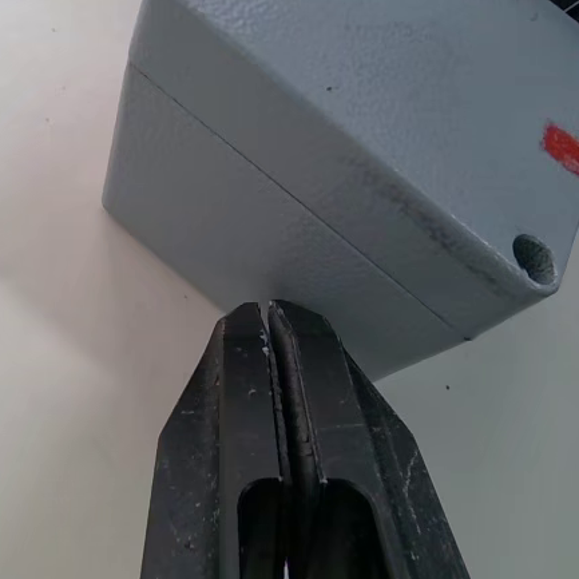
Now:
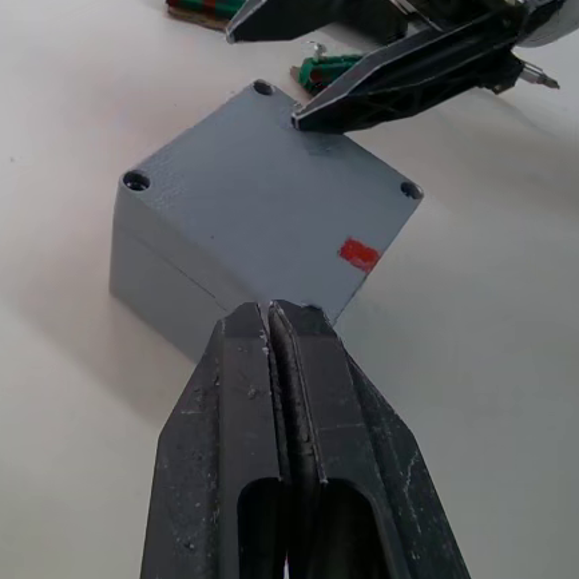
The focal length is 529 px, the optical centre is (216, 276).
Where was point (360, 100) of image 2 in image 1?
out of view
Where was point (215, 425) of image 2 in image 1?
on the gripper
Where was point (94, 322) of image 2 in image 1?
[81, 259]
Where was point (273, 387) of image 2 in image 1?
on the gripper
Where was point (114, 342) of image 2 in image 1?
[115, 294]
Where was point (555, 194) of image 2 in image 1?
out of view
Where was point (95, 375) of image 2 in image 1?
[85, 348]
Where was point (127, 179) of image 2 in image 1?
out of view
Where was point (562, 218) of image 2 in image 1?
out of view
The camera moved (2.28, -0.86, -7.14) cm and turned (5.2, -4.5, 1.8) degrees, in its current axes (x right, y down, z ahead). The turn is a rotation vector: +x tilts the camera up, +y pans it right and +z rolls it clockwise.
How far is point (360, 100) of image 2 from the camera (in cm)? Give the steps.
Match in image 1: out of view, so can't triangulate
Depth by eye ≈ 16.9 cm
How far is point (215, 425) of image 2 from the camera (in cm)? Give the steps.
Match in image 1: it moves with the camera, so can't triangulate
Depth by eye ≈ 6.6 cm
